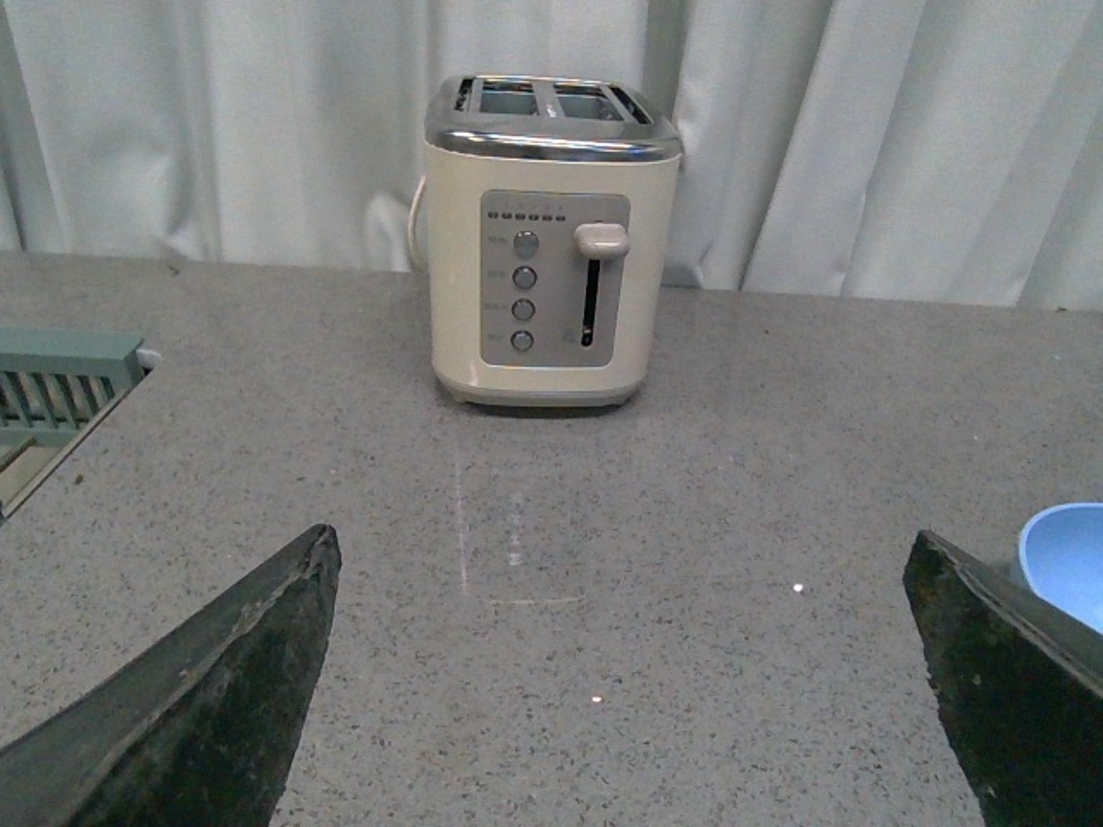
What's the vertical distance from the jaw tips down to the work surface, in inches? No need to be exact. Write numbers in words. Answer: eight inches
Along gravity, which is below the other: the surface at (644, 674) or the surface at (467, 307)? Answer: the surface at (644, 674)
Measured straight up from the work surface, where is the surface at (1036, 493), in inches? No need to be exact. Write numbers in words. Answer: zero inches
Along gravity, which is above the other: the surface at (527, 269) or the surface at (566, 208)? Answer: the surface at (566, 208)
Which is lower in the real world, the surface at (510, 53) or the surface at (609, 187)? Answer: the surface at (609, 187)
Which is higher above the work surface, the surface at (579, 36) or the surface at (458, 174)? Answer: the surface at (579, 36)
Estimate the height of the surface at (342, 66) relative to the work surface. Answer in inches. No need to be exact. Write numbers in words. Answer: seven inches
